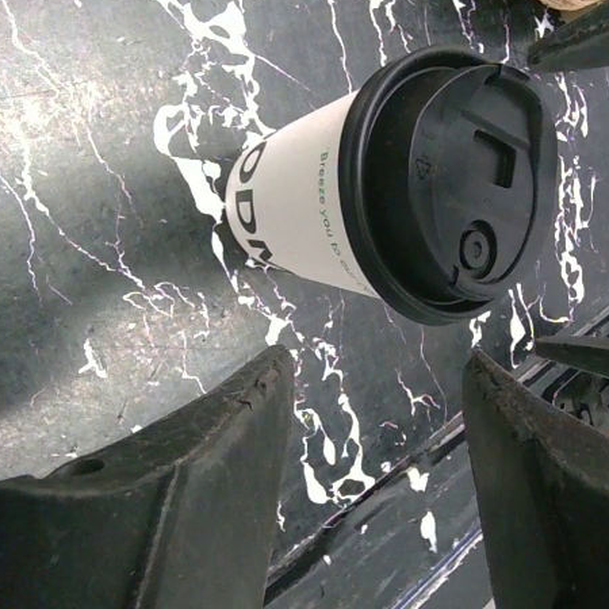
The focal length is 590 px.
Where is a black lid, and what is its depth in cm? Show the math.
Location: (448, 192)
Edge pixels: (449, 50), (449, 321)
Apparent size = 321 − 50 = 271 px
Physical size ≈ 8.3 cm
Depth = focal length × physical size ÷ apparent size = 590 × 8.3 ÷ 271 = 18.1 cm
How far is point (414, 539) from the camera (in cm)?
35.1
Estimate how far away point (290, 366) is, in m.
0.146
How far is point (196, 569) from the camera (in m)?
0.074
